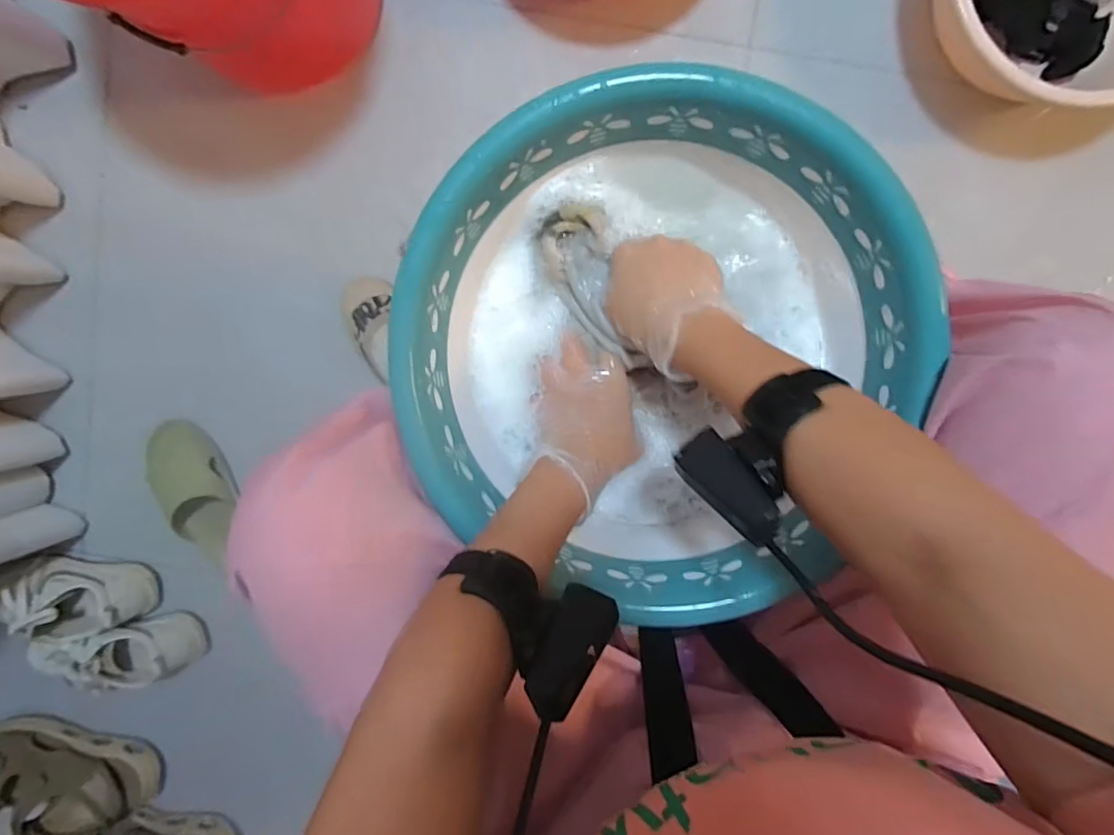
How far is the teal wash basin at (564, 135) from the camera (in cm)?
42.9
